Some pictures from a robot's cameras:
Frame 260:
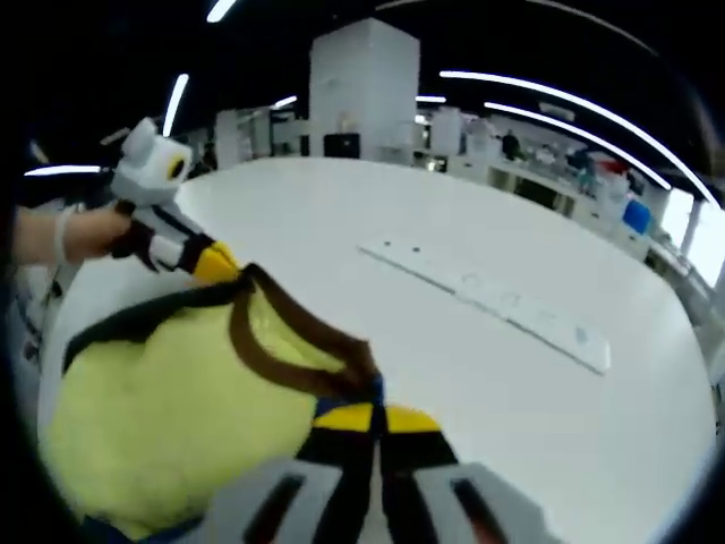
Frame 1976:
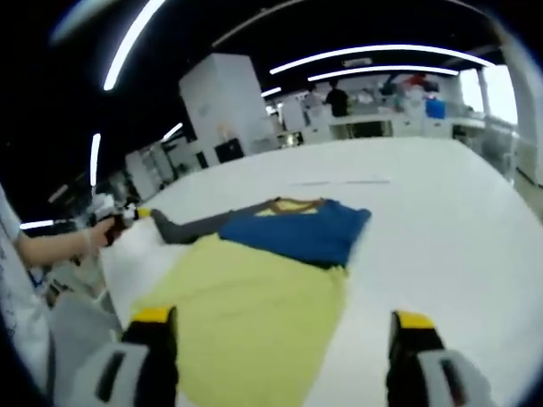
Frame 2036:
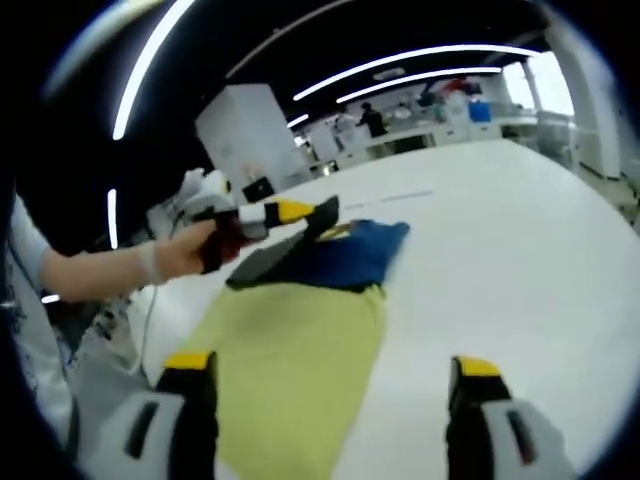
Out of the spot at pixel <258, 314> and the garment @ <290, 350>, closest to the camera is the garment @ <290, 350>.
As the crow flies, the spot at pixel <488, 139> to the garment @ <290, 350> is 2.516m.
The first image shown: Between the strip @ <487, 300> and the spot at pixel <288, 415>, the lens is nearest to the spot at pixel <288, 415>.
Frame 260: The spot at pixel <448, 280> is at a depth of 0.230m.
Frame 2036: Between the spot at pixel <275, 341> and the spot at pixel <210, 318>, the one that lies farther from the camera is the spot at pixel <210, 318>.
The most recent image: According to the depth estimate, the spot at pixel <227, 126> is 2.354m from the camera.
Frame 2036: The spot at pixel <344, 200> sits 0.592m from the camera.
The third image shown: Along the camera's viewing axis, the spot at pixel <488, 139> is 1.461m out.
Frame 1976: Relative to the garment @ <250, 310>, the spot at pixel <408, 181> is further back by 0.163m.
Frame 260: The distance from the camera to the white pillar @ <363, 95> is 1.872m.
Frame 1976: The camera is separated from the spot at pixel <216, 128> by 2.837m.
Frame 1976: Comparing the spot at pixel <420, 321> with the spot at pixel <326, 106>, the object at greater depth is the spot at pixel <326, 106>.
